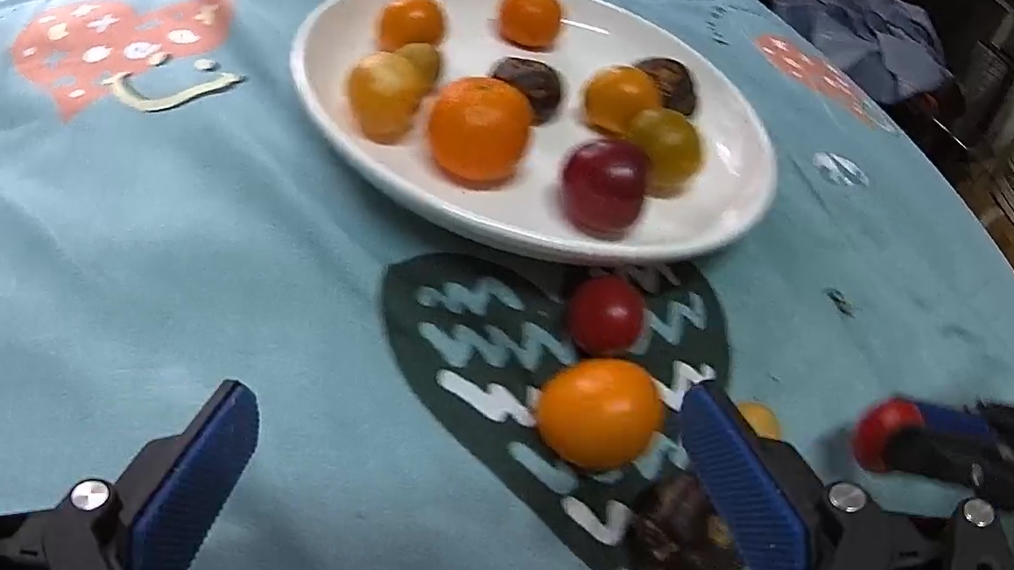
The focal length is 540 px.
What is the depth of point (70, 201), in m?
0.187
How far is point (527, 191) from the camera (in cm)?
23.9
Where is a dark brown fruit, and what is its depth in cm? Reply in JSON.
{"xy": [538, 80], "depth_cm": 26.6}
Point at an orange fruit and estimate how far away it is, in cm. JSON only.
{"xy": [596, 412], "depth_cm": 14.9}
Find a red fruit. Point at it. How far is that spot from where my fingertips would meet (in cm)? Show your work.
Where the fingertips would meet: at (466, 371), depth ≈ 13.1 cm
Red fruit: at (606, 310), depth ≈ 18.3 cm
Ahead = object depth - fingertip depth = 18.3 - 13.1 = 5.2 cm
Right of the fingertips ≈ 4.9 cm
Down from the fingertips ≈ -0.7 cm
Total distance = √(ahead² + right² + down²) = √(5.2² + 4.9² + (-0.7)²) = 7.2 cm
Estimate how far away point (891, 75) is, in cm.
79.7
